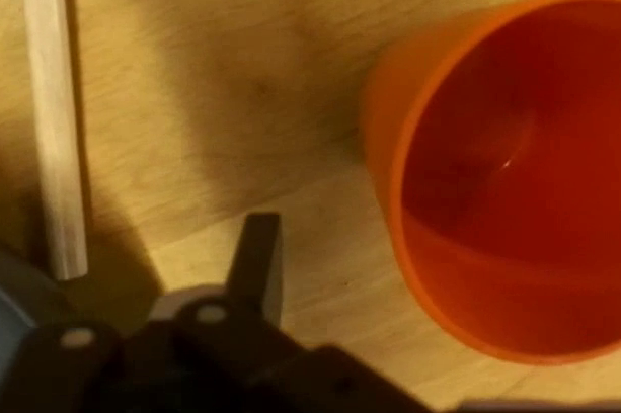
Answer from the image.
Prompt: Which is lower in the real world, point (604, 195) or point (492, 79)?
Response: point (492, 79)

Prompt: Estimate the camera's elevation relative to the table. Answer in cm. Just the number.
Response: 22.7

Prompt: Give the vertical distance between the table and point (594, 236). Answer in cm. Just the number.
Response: 4.7

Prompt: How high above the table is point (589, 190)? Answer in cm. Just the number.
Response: 3.5

